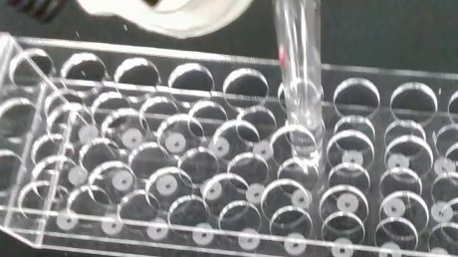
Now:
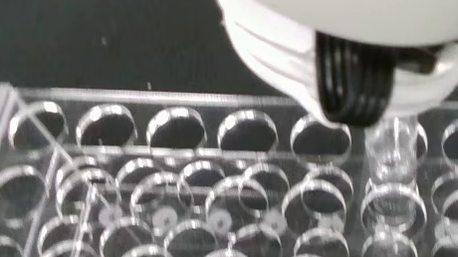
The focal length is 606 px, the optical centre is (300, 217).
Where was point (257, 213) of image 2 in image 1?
[203, 138]
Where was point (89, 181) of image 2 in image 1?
[70, 106]
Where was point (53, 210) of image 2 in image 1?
[43, 129]
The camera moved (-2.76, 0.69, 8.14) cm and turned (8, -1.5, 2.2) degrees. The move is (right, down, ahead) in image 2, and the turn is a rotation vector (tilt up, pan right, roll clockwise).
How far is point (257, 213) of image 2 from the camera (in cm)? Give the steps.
In image 1: (203, 138)
Lens distortion: small
Without the rotation = (203, 138) rotated by (-8, 1.5, -2.2) degrees = (219, 227)
Parallax in x = 219 − 257 = -38 px
Pixels from centre = 219 − 300 = -81 px
Depth = (focal length × move right − pixels from centre × move ahead) / parallax = (606 × (-2.76) − (-81) × 8.14) / (-38) = (-1672.56 − (-659.34)) / (-38) = -1013.22 / (-38) = 26.7 cm
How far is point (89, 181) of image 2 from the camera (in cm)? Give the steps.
In image 1: (70, 106)
Lens distortion: small
Without the rotation = (70, 106) rotated by (-8, 1.5, -2.2) degrees = (89, 201)
Parallax in y = 201 − 181 = 20 px
Pixels from centre = 201 − 217 = -16 px
Depth = (focal length × move down − pixels from centre × move ahead) / parallax = (606 × 0.69 − (-16) × 8.14) / 20 = (418.14 − (-130.24)) / 20 = 548.38 / 20 = 27.4 cm
